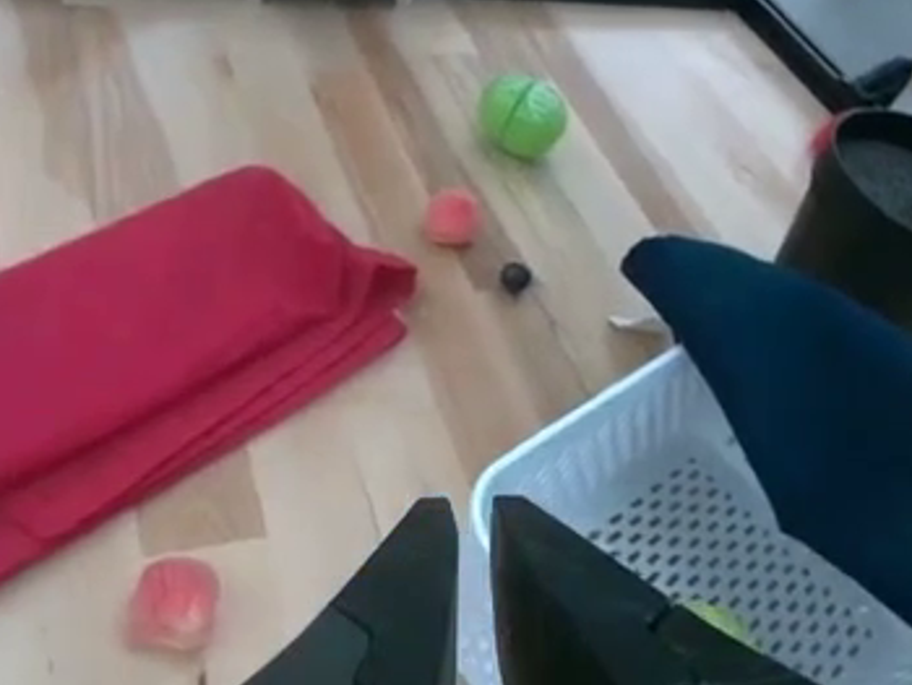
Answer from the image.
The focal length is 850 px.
Q1. Turning the picture 90 degrees anticlockwise into portrait, which half would hold the pink fruit at pixel (175,595), the bottom or top? Return JSON.
A1. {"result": "bottom"}

Q2. After mirroring the image left-to-right, is the pink fruit at pixel (175,595) on the right or left side? Return JSON.
A2. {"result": "right"}

